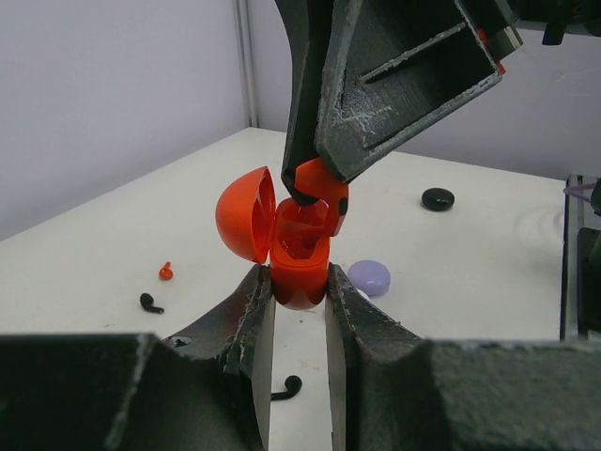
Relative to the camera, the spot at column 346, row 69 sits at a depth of 11.2 centimetres.
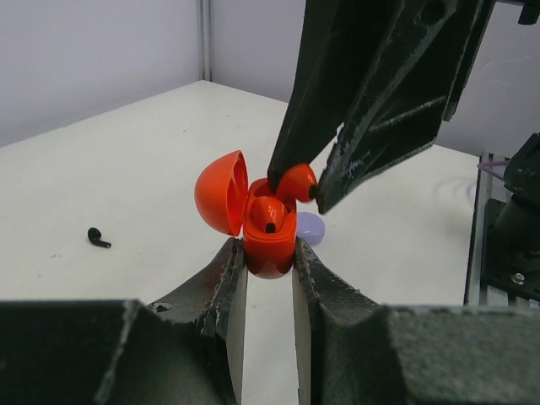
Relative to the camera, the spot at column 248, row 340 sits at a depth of 30.3 centimetres.
